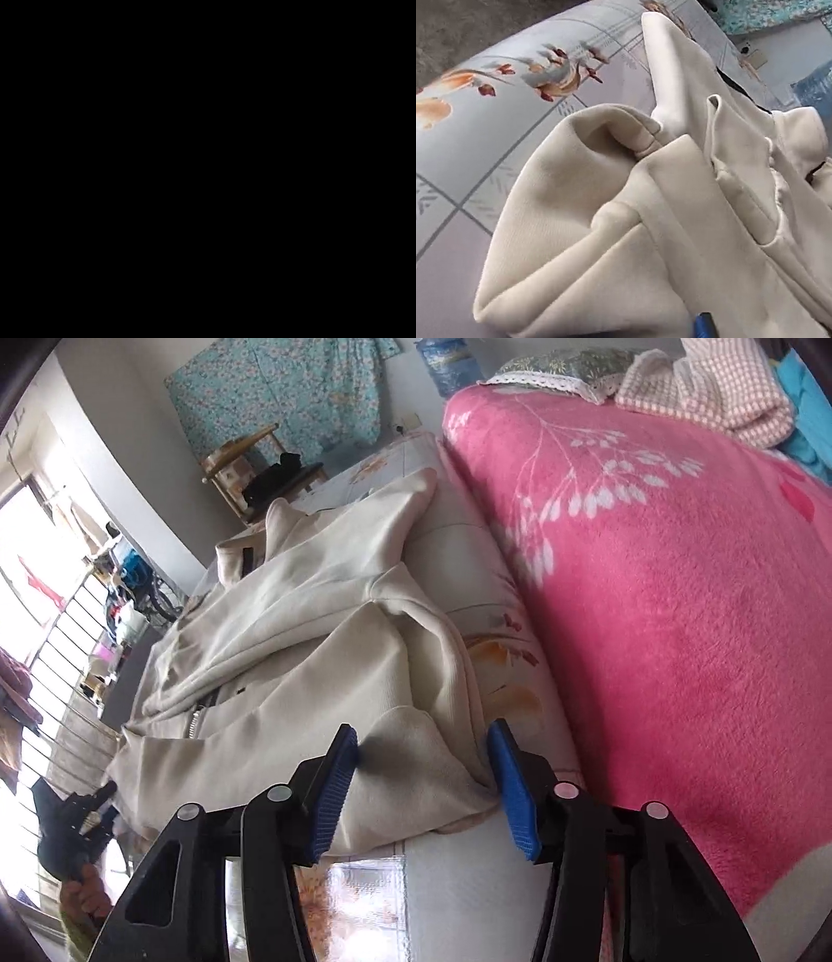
Order the point at (791, 34) and the jacket at (639, 255) by distance to the camera: which is closest? Answer in a sentence.

Comparing the point at (791, 34) and the jacket at (639, 255), the smaller distance from the camera belongs to the jacket at (639, 255).

Order the point at (651, 46) and the point at (682, 202) by distance to the camera: which is closest? Answer in a sentence.

Comparing the point at (651, 46) and the point at (682, 202), the smaller distance from the camera belongs to the point at (682, 202).

Order the point at (589, 44) and the point at (570, 287) by distance to the camera: which is closest? Answer in a sentence.

Comparing the point at (589, 44) and the point at (570, 287), the smaller distance from the camera belongs to the point at (570, 287).

Order the point at (537, 247) and the point at (747, 226) by distance to the camera: which is closest? Answer in a sentence.

Comparing the point at (537, 247) and the point at (747, 226), the smaller distance from the camera belongs to the point at (537, 247).

Estimate the real-world distance between the point at (682, 202) and the jacket at (639, 255). Answer in a sentence.

The point at (682, 202) and the jacket at (639, 255) sit about 4.7 centimetres from each other.

Taking depth into account, what's the distance between the point at (570, 287) and the point at (651, 46)? Answer in a sentence.

Going straight from the point at (570, 287) to the point at (651, 46) covers 22.2 centimetres.

